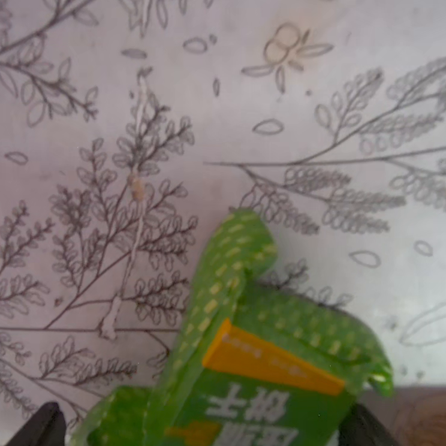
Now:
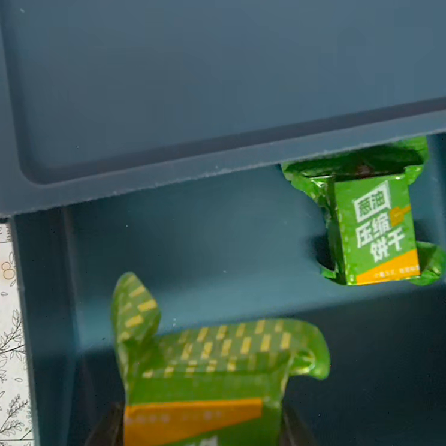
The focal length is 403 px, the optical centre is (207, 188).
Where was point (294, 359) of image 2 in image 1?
moved
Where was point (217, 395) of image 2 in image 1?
moved
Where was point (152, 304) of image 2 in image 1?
moved
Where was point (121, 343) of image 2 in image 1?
moved
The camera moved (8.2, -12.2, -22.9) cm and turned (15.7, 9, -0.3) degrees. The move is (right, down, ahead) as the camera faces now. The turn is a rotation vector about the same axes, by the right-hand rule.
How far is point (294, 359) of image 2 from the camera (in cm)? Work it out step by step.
Match in image 1: it moved, so can't triangulate
Depth ≈ 8.4 cm
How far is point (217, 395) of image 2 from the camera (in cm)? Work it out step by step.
Match in image 1: it moved, so can't triangulate
Depth ≈ 7.8 cm
